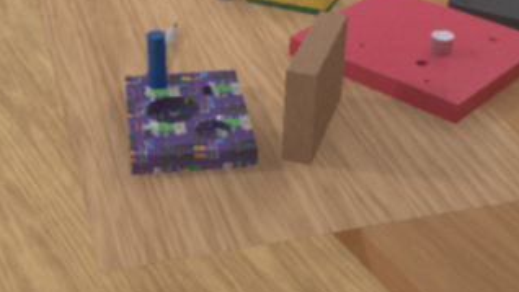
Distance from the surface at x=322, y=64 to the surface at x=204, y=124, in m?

0.11

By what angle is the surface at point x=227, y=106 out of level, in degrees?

0

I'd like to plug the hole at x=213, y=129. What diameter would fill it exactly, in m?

0.03

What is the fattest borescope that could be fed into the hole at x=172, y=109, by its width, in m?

0.04

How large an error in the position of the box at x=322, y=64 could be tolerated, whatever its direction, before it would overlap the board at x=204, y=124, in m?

0.02

